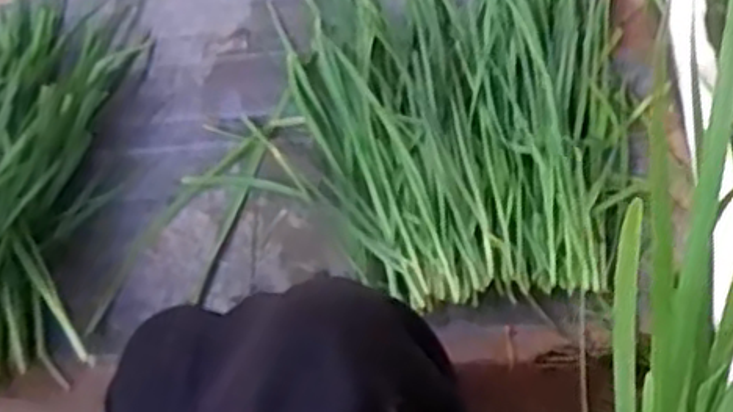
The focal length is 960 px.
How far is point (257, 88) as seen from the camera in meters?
0.840

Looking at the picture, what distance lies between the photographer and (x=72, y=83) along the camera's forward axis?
33.03 inches

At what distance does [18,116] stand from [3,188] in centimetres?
9.2

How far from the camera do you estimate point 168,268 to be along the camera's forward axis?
74.9 cm

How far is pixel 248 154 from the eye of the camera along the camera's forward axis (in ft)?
2.593

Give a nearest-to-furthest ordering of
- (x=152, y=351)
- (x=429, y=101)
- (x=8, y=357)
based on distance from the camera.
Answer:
(x=152, y=351)
(x=8, y=357)
(x=429, y=101)

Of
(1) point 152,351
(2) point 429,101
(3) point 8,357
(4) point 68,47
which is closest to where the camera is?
(1) point 152,351

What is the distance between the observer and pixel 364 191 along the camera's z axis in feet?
2.419

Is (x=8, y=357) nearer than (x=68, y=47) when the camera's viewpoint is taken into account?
Yes

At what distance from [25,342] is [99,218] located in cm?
11.6

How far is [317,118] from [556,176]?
21.1cm

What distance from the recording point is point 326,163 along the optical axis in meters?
0.766

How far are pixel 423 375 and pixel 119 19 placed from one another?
562 mm

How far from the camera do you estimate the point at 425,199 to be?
0.703 meters

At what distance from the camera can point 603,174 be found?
0.703 metres

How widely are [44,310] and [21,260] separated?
4.0 cm

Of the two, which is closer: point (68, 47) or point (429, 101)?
point (429, 101)

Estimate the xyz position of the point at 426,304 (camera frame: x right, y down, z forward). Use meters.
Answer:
(0.043, 0.068, 0.666)

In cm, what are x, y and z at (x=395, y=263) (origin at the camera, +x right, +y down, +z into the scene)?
(2.1, 4.1, 68.1)

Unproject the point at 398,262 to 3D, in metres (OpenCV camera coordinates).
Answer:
(0.023, 0.040, 0.680)

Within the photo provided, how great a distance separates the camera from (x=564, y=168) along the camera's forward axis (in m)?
0.709

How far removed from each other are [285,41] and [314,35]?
2.8 centimetres
